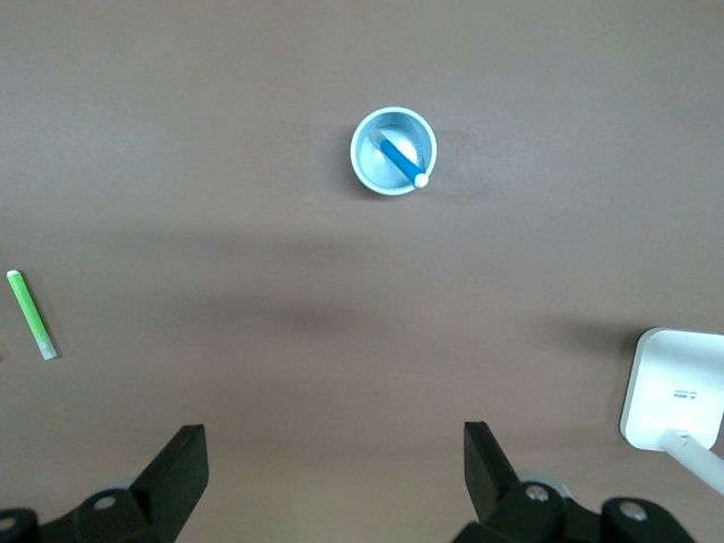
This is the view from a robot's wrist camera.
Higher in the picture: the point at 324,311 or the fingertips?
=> The point at 324,311.
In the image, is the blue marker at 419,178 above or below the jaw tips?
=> Above.
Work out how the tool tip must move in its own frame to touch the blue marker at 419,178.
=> 2.7 in to the right; 4.8 in up; 11.6 in forward.
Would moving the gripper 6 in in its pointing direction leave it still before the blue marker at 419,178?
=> Yes.
